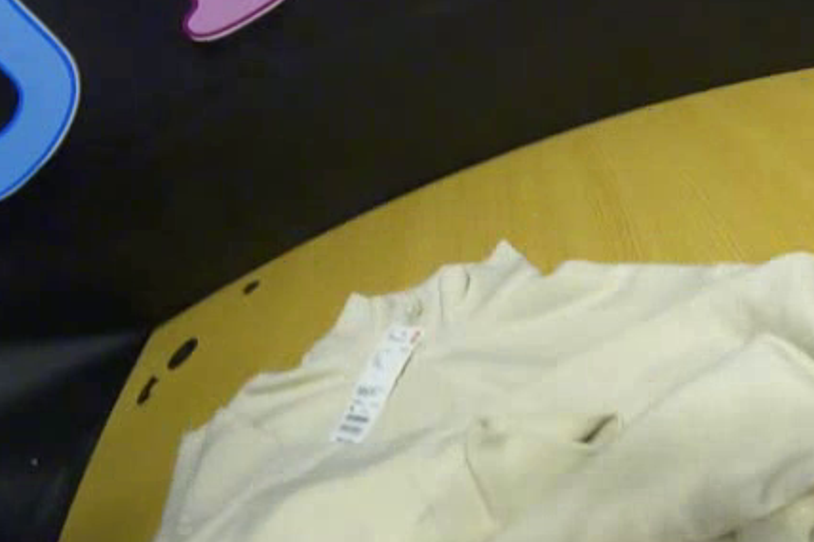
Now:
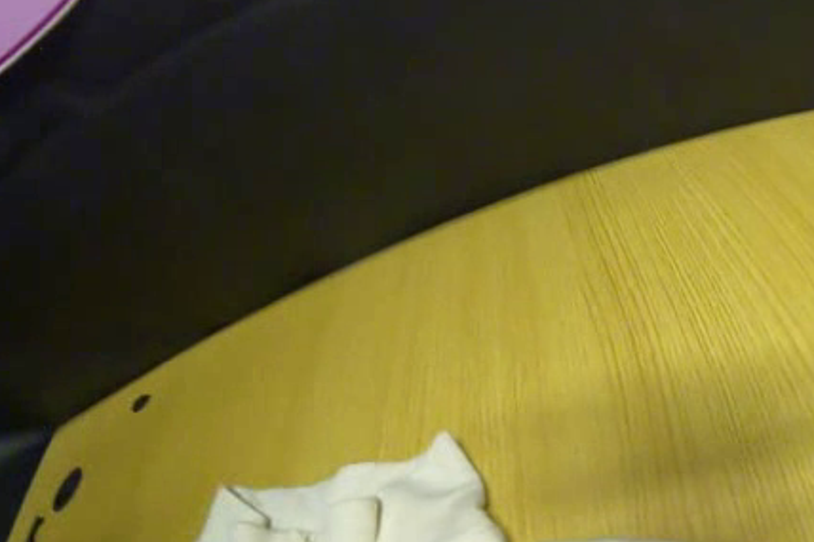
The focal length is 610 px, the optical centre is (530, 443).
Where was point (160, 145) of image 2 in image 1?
[317, 96]
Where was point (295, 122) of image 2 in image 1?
[406, 89]
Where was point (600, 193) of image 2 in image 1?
[592, 140]
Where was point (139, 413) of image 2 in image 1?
[250, 296]
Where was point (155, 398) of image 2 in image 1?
[263, 284]
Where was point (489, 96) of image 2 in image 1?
[525, 79]
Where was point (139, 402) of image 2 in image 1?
[250, 287]
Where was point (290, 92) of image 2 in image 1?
[405, 71]
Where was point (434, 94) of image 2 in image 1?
[492, 77]
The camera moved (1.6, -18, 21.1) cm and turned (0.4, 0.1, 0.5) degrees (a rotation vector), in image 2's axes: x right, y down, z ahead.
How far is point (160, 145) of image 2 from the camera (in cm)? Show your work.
In image 1: (317, 96)
Lens distortion: too large to triangulate
Depth ≈ 29.6 cm
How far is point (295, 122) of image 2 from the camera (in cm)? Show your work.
In image 1: (406, 89)
Lens distortion: too large to triangulate
Depth ≈ 31.7 cm
